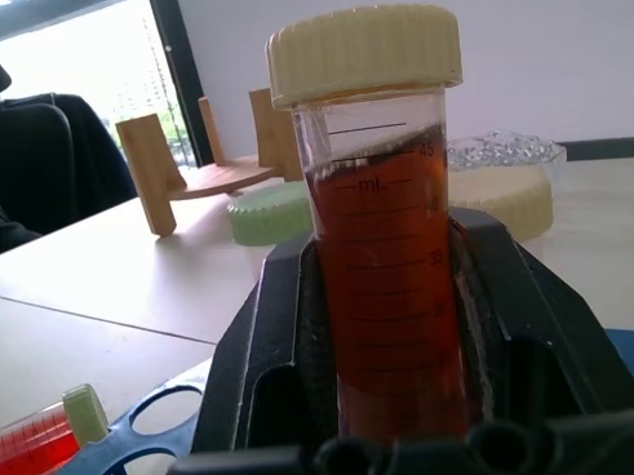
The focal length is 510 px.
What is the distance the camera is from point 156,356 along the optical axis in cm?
31.3

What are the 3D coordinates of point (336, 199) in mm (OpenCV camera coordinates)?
(3, -6, 81)

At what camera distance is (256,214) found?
0.493ft

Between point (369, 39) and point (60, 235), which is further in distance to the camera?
point (60, 235)

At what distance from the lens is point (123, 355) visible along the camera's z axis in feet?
1.057

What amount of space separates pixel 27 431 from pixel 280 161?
0.431 metres

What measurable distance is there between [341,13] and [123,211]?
2.243 ft

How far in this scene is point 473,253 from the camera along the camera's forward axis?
7.7 centimetres

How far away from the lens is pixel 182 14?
2.859 feet

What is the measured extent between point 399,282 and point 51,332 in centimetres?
36.5

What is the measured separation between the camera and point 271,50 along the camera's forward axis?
3.09 inches

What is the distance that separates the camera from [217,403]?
0.214 ft

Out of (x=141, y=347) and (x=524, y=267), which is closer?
(x=524, y=267)

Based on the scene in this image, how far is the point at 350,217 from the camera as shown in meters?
0.081

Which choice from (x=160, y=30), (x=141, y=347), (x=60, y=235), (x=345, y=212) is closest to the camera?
(x=345, y=212)

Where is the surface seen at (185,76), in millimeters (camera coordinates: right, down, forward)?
(-232, -284, 894)

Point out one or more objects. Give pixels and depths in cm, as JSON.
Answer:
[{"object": "cap", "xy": [366, 50], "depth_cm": 7.2}]

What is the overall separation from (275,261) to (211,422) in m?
0.029
